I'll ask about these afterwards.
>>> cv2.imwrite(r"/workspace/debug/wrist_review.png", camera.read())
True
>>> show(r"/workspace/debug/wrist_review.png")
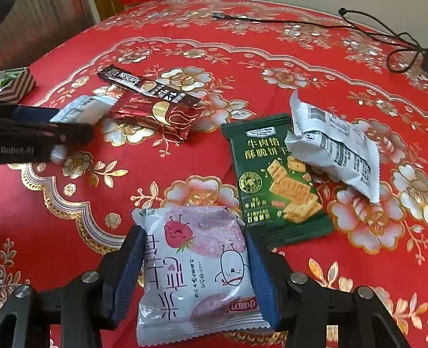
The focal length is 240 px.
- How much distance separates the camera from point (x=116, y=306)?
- 0.064 m
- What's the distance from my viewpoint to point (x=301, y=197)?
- 0.131 m
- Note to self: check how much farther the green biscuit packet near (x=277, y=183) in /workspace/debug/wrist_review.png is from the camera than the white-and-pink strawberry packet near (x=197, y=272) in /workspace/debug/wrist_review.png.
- 0.037 m
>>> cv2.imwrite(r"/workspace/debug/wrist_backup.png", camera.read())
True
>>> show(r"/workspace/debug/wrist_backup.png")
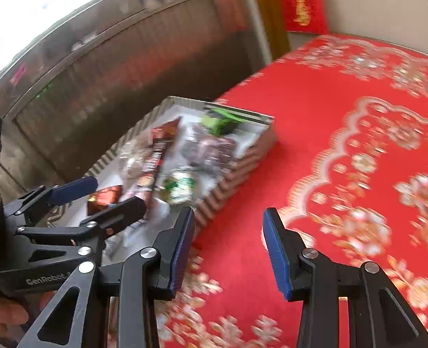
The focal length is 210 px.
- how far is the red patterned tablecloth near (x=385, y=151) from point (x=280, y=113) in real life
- 0.162 m
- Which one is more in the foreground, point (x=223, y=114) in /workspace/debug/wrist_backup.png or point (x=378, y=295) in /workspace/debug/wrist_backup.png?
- Point (x=378, y=295) in /workspace/debug/wrist_backup.png
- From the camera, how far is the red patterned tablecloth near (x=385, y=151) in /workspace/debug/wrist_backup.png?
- 0.186 m
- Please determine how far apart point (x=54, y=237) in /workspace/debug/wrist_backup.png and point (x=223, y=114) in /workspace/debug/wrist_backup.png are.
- 0.249 m
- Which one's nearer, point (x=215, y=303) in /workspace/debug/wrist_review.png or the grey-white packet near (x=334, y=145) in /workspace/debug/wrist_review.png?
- Point (x=215, y=303) in /workspace/debug/wrist_review.png
